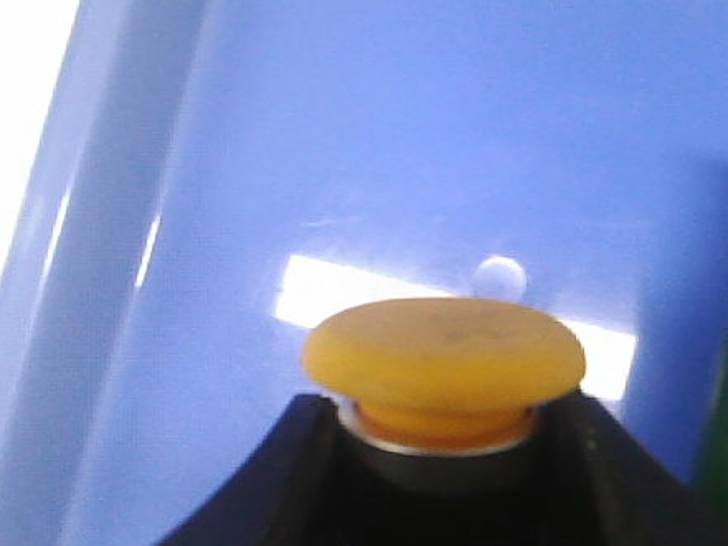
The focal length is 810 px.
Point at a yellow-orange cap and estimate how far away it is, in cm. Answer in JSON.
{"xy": [448, 375], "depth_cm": 10.3}
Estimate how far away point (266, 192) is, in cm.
24.1
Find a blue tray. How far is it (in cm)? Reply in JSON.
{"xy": [322, 108], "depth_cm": 24.2}
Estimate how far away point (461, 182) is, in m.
0.237
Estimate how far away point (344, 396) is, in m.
0.118
